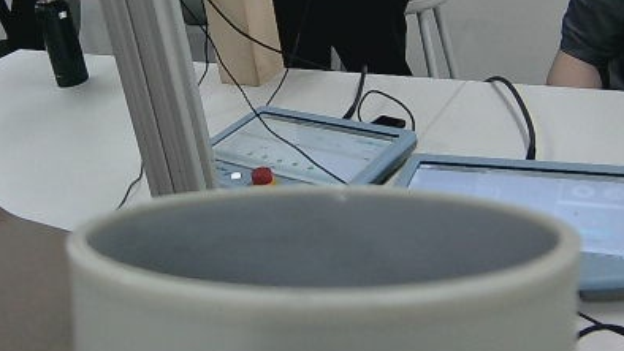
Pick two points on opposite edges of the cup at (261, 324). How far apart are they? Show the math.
Real size: about 7.1 cm
Edge pixels: (75, 324), (574, 324)
Size in pixels = 574 - 75 = 499 px
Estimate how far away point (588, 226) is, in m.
0.788
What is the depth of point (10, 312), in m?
0.708
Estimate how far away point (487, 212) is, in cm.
14.1
